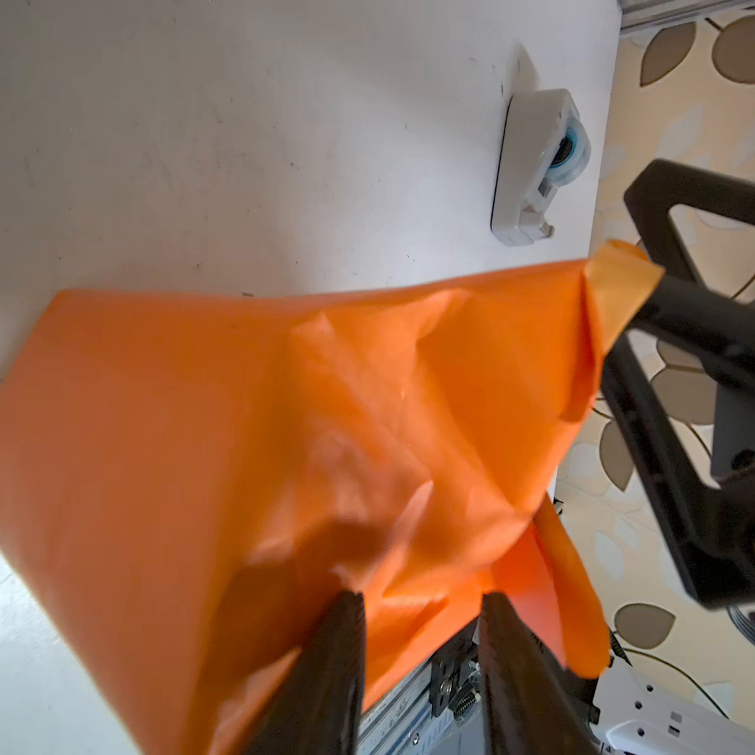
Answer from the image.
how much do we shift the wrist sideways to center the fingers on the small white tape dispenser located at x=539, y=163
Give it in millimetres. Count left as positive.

-103

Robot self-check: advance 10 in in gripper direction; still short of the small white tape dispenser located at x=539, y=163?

Yep.

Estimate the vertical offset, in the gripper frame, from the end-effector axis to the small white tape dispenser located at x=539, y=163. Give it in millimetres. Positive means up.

80

